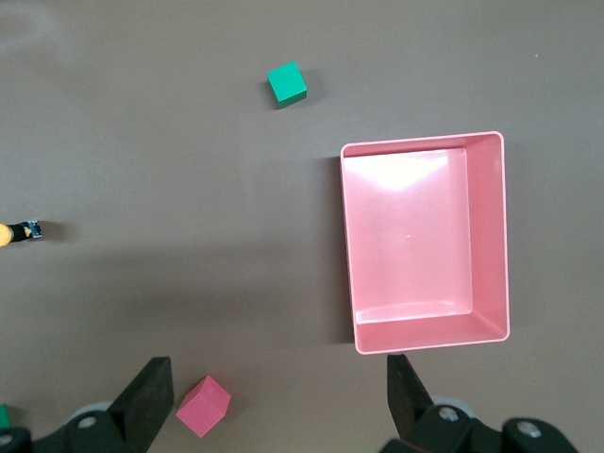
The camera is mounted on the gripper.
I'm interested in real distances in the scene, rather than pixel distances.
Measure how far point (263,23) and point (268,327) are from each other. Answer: approximately 52.3 cm
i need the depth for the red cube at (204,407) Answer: approximately 60.7 cm
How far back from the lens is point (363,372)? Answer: approximately 67.1 cm
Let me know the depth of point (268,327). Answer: approximately 65.9 cm
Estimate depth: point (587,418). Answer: approximately 68.7 cm
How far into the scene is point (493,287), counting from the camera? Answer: approximately 59.1 cm
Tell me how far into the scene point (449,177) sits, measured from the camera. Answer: approximately 63.3 cm
